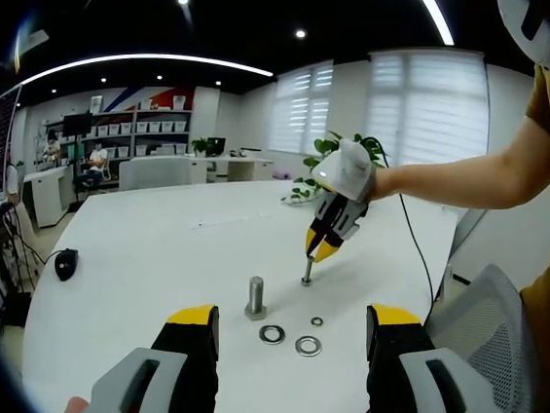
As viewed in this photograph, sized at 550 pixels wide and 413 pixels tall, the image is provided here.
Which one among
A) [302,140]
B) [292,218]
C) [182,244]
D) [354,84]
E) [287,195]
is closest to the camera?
[182,244]

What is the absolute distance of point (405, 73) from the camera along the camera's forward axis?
1926mm

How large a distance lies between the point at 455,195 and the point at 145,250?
62.4 cm

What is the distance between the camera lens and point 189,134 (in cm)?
459.7

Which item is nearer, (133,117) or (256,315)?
(256,315)

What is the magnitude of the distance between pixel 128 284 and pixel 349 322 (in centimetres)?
39.4

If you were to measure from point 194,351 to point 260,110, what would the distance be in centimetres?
524.1

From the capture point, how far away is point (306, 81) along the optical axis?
3455 millimetres

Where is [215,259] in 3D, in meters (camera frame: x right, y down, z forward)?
(-0.130, 0.114, 0.424)

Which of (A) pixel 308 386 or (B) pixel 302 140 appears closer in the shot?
(A) pixel 308 386

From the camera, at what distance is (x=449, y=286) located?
731 mm

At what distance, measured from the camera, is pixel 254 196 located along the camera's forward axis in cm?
100.8

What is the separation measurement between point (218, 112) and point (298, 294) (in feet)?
18.55

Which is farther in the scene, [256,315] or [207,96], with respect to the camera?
[207,96]

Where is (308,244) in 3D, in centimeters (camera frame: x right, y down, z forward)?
(5.8, 6.8, 35.5)

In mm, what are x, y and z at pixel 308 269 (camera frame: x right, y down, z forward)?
(59, 113, 355)

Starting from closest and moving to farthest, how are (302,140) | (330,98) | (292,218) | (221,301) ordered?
(221,301) → (292,218) → (330,98) → (302,140)

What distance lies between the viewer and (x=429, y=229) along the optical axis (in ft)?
2.54

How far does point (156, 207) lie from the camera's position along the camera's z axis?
701 mm

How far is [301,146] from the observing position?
367.2 cm

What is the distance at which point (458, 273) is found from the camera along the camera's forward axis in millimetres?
1547

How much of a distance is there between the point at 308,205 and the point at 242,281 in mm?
641

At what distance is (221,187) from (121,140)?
427.8 cm
